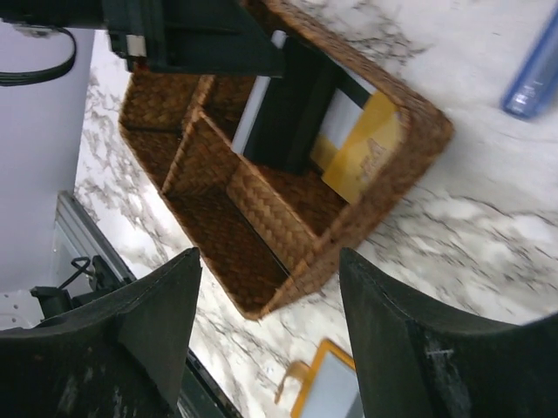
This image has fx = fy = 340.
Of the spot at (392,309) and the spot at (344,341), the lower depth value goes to the spot at (392,309).
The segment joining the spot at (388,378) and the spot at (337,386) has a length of 24.7 centimetres.
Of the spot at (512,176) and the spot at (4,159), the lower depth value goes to the spot at (512,176).
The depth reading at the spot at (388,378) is 8.2 centimetres.
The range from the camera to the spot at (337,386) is 30.0 centimetres.
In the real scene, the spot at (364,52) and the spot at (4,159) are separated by 64.9 centimetres, point to point.
